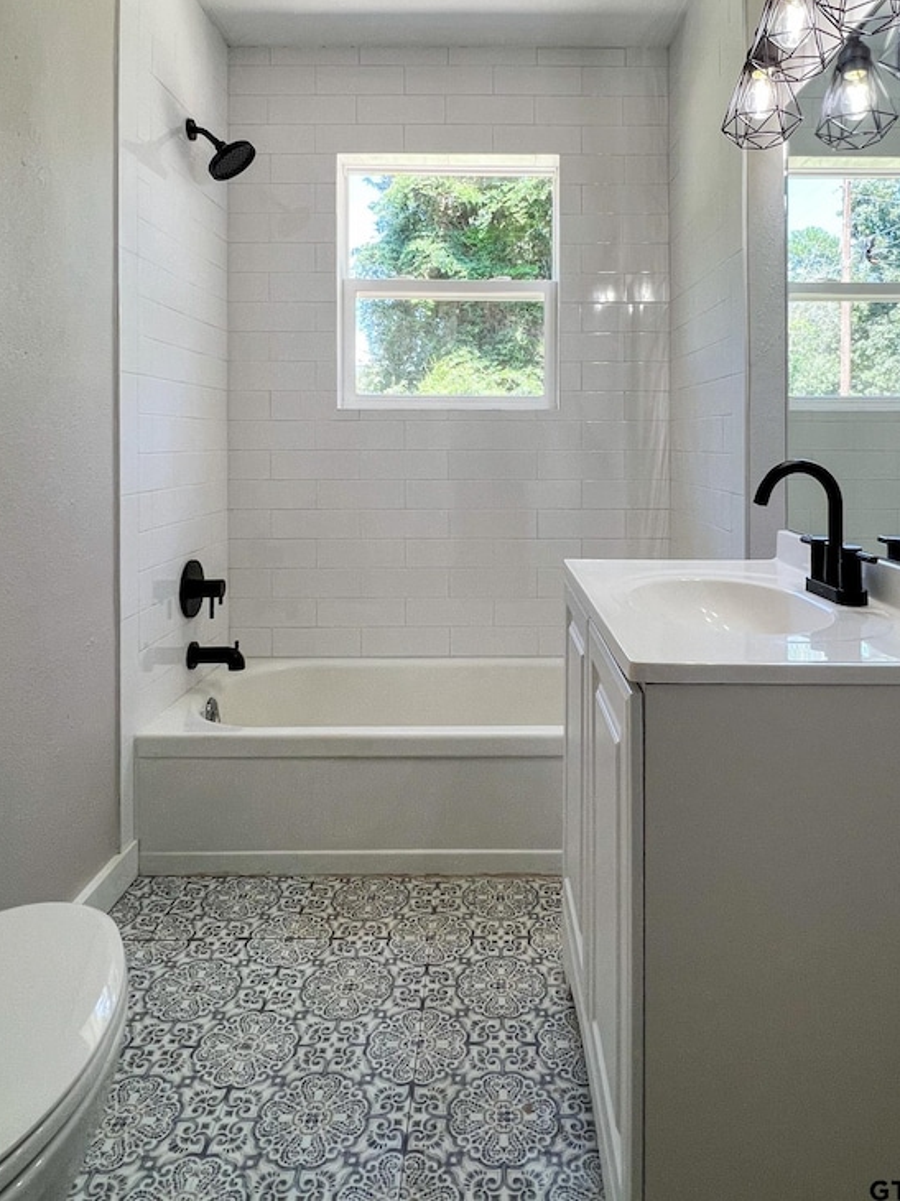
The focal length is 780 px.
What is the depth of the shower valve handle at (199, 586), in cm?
252.1
